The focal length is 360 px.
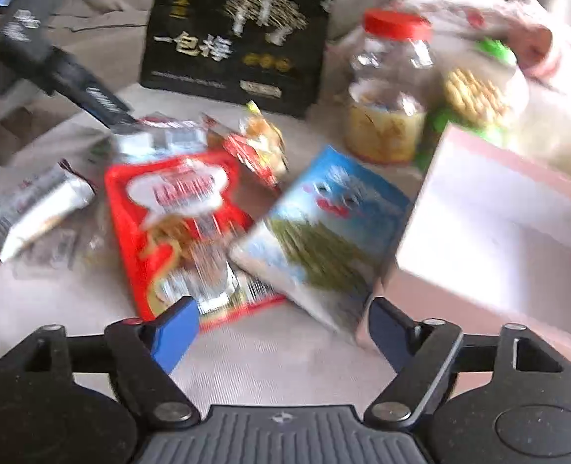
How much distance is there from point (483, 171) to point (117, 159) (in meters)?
0.308

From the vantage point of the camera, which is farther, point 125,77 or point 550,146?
point 125,77

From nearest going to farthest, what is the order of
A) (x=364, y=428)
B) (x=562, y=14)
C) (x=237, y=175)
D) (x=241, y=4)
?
(x=364, y=428), (x=237, y=175), (x=241, y=4), (x=562, y=14)

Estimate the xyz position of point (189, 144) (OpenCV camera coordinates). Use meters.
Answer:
(-0.074, -0.067, 0.274)

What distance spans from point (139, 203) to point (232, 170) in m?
0.074

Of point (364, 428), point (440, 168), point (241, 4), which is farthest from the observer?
point (241, 4)

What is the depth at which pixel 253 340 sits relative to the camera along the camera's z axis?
21.1 cm

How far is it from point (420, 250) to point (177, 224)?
0.577 ft

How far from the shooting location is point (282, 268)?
227mm

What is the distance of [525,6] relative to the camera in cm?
40.7

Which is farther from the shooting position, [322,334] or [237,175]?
[237,175]

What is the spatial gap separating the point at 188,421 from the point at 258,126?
26.9 centimetres

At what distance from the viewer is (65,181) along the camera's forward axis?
0.804 ft

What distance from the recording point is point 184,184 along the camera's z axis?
0.247 m

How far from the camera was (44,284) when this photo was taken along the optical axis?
0.213 metres

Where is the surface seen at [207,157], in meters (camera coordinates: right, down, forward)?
(-0.058, -0.055, 0.266)

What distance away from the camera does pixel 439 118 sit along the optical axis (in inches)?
13.06

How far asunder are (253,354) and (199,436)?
0.156 m

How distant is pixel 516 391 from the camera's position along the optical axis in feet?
0.189

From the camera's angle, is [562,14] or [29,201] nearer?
[29,201]

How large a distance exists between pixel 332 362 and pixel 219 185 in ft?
0.459

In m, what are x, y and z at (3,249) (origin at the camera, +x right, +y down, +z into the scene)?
(-0.200, 0.015, 0.207)

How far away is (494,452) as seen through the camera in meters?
0.044
